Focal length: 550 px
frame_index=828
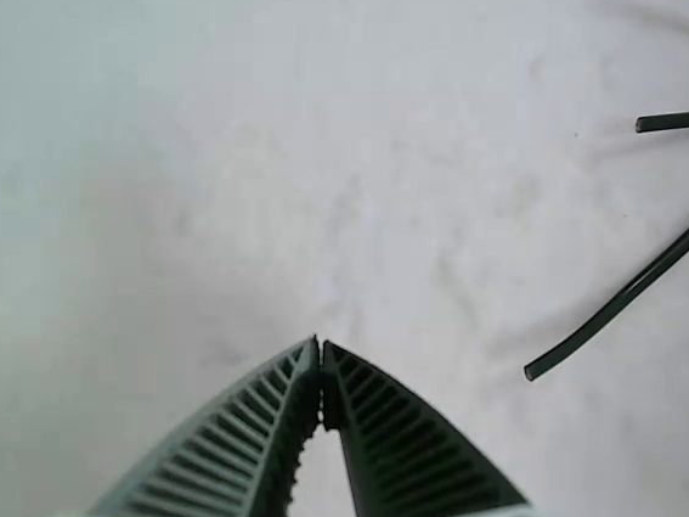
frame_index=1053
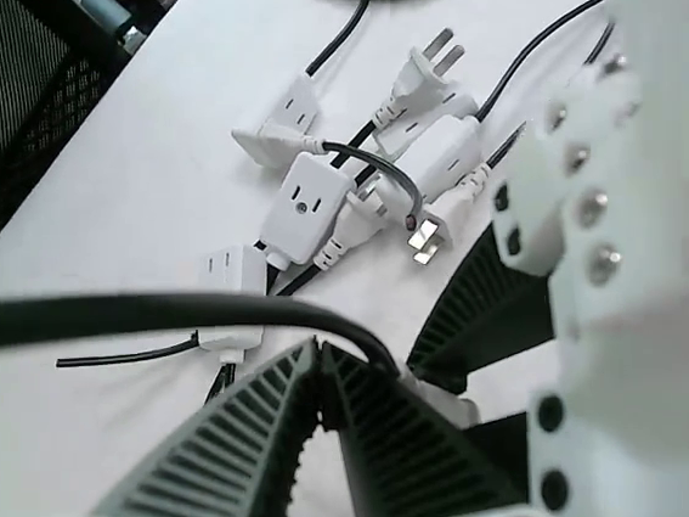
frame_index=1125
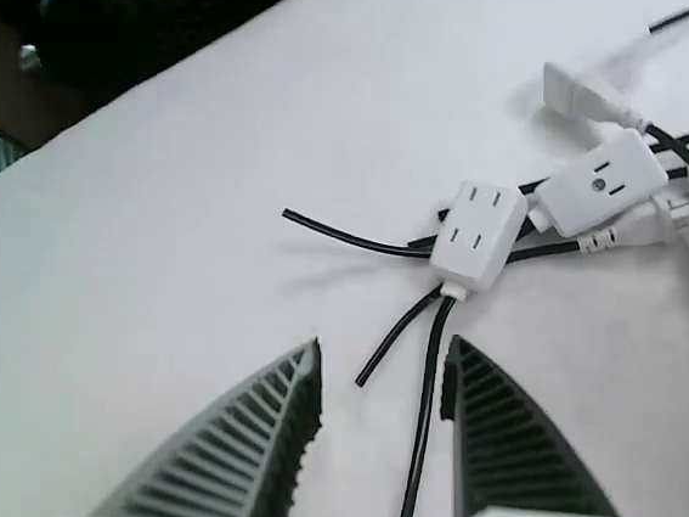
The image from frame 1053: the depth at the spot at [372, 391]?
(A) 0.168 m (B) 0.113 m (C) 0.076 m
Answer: B
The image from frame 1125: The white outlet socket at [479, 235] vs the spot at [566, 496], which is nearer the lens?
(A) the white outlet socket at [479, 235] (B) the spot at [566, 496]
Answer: B
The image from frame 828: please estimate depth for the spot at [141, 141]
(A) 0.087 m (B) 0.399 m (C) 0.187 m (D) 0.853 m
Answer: C
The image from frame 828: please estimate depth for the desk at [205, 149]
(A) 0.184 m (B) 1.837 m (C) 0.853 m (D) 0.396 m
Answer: A
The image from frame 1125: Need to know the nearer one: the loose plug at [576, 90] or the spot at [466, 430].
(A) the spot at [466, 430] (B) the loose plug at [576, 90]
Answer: A
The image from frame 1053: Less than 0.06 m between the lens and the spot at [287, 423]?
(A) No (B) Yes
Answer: A
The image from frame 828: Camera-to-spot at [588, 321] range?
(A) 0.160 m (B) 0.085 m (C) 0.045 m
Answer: A
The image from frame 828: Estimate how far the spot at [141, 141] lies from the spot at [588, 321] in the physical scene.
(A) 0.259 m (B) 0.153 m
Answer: B
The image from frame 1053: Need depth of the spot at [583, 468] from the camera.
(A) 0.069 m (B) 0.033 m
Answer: A
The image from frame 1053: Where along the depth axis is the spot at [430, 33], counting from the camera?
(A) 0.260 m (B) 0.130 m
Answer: A
